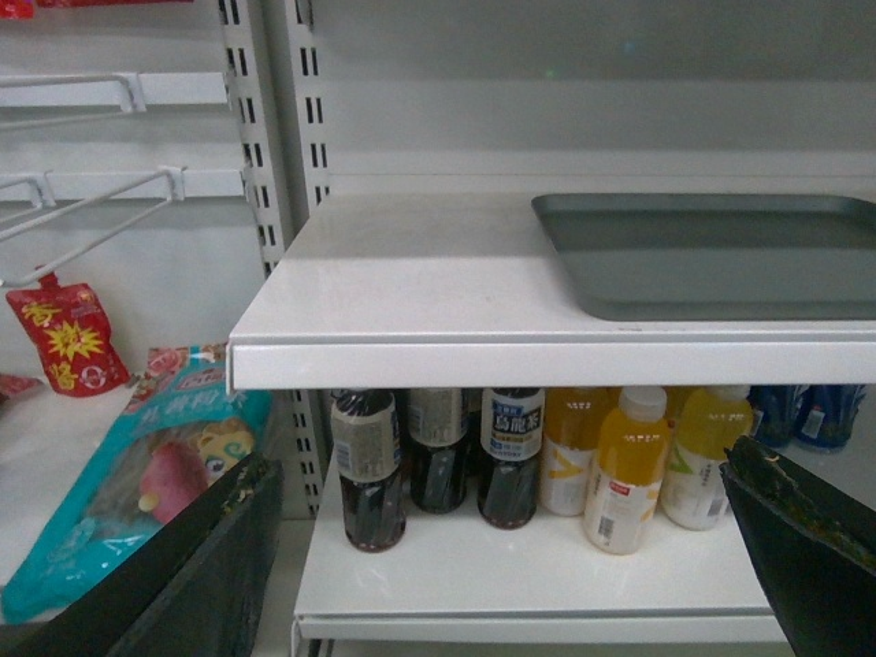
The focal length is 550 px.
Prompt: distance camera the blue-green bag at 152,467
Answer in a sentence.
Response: The depth is 53.7 cm.

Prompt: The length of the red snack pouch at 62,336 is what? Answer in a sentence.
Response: I'd guess 15.7 cm.

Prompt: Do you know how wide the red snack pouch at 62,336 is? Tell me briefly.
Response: About 9.4 cm.

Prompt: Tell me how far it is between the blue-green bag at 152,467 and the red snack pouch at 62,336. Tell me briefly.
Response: Around 26.9 cm.

